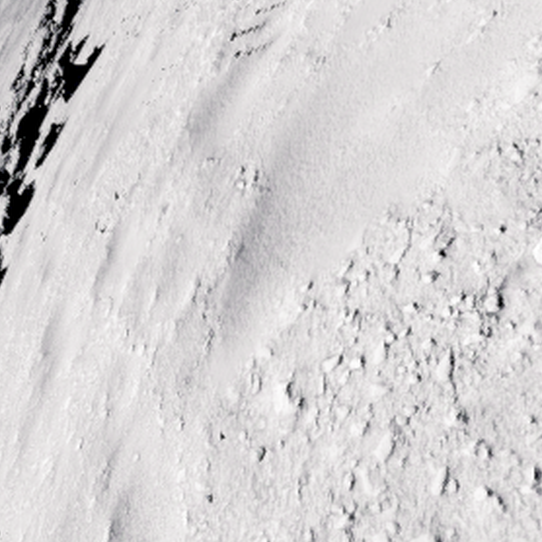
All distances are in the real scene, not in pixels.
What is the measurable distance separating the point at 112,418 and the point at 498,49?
2389mm

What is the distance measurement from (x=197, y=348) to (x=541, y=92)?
1.57m

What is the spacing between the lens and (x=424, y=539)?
151cm

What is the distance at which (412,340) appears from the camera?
1.87 metres

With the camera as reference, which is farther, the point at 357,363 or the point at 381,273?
the point at 381,273

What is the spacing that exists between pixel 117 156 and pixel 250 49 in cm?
205

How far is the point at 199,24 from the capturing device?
5.71m

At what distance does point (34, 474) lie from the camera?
398cm

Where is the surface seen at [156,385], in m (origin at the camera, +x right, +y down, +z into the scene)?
(-0.57, 0.56, 2.99)

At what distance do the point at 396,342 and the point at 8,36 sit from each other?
3787 centimetres

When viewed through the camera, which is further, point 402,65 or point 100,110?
point 100,110

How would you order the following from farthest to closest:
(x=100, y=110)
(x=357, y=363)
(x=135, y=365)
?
1. (x=100, y=110)
2. (x=135, y=365)
3. (x=357, y=363)

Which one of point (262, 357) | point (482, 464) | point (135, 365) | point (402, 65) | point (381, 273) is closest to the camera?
point (482, 464)

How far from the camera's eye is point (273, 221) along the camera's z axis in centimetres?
286

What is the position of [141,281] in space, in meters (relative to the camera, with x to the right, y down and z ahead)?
(-0.81, 0.07, 3.77)

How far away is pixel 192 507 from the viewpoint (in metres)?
2.29

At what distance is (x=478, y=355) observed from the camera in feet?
5.53

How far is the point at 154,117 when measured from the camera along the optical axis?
17.7ft

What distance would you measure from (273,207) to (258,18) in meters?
2.09

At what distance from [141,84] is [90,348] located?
346cm

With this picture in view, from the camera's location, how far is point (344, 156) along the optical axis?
8.79ft

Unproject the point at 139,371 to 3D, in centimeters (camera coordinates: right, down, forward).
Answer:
(-71, 54, 324)

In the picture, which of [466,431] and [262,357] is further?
[262,357]
